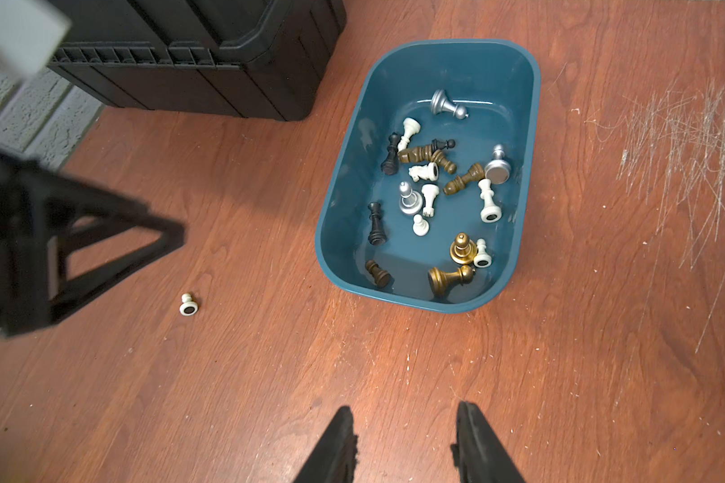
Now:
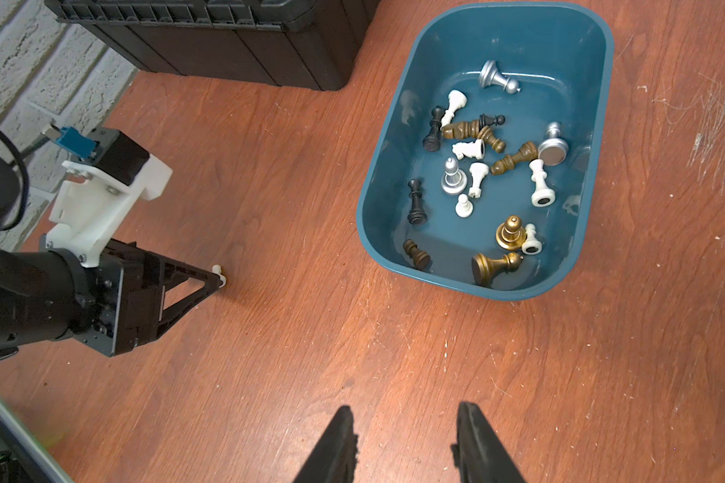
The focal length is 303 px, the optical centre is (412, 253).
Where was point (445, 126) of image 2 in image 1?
[401, 151]
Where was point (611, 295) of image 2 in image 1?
[556, 301]
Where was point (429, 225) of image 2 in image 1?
[389, 244]
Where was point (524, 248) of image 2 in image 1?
[476, 262]
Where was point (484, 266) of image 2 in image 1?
[437, 279]
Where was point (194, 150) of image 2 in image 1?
[162, 182]
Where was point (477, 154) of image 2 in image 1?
[431, 176]
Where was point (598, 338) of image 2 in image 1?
[546, 342]
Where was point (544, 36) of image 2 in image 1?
[484, 67]
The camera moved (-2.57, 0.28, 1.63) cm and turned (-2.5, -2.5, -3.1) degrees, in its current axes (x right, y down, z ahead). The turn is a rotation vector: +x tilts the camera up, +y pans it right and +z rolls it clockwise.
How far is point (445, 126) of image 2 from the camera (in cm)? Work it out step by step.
Same point in image 1: (401, 151)
Lens distortion: small, but non-square pixels can throw off triangulation
Depth by eye ≈ 30.7 cm
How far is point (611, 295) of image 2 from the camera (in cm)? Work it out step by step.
Same point in image 1: (556, 301)
Lens distortion: small
With the camera's turn undone = (556, 301) rotated by (2.5, 2.5, 3.1) degrees = (569, 297)
Disparity in x = 569 − 611 = -42 px
Pixels from centre = 569 − 412 = 157 px
Depth = (focal length × move right − pixels from centre × move ahead) ÷ disparity = (303 × (-2.57) − 157 × 1.63) ÷ (-42) = (-778.71 − 255.91) ÷ (-42) = -1034.62 ÷ (-42) = 24.6 cm
